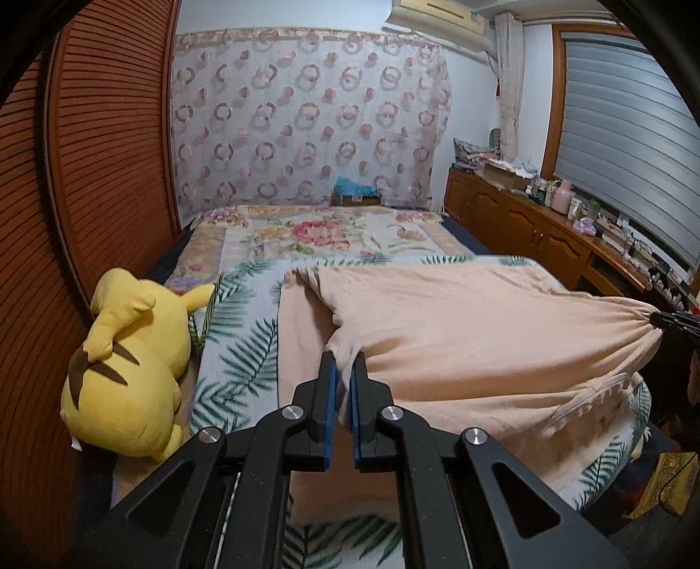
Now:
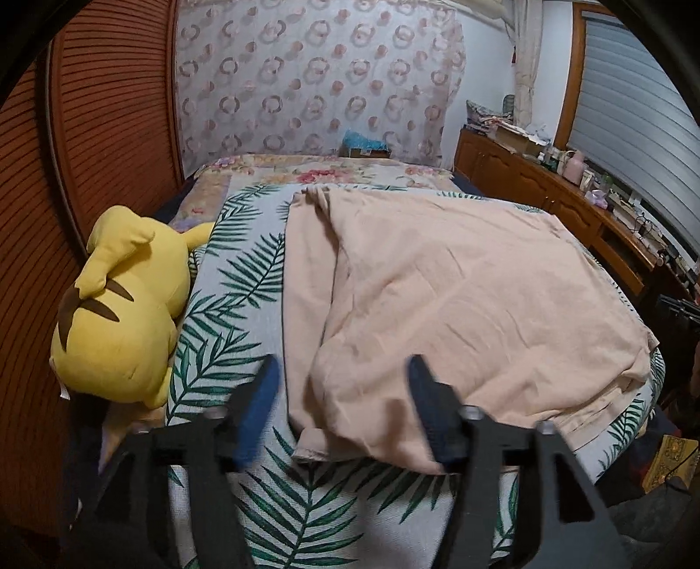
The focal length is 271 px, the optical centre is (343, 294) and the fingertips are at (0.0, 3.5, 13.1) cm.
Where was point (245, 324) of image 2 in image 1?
[247, 411]
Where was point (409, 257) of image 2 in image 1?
[395, 336]
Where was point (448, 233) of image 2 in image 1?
[432, 306]
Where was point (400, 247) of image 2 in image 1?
[386, 326]
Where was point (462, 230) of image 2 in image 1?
[445, 302]
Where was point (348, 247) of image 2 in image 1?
[336, 330]
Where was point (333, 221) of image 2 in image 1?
[323, 299]
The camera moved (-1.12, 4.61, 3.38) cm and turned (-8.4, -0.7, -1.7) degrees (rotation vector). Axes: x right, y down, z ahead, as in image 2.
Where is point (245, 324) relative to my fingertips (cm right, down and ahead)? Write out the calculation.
Same point in image 1: (247, 411)
Lens distortion: too large to triangulate
Depth ≈ 19.4 cm
Right of the camera ≈ -7.4 cm
Down from the camera ≈ 2.2 cm
Offset = (right, down, depth) - fingertips = (-7.4, 2.2, 19.4) - (0.0, 3.5, 13.1) = (-7.4, -1.3, 6.3) cm
Is that point where the fingertips would close? no
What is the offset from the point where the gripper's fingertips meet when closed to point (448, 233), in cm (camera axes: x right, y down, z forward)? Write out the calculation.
Same point in image 1: (432, 306)
Lens distortion: too large to triangulate
Depth ≈ 28.2 cm
Right of the camera ≈ 11.8 cm
Down from the camera ≈ -6.9 cm
Offset = (right, down, depth) - fingertips = (11.8, -6.9, 28.2) - (0.0, 3.5, 13.1) = (11.8, -10.4, 15.1) cm
Is that point where the fingertips would close? no
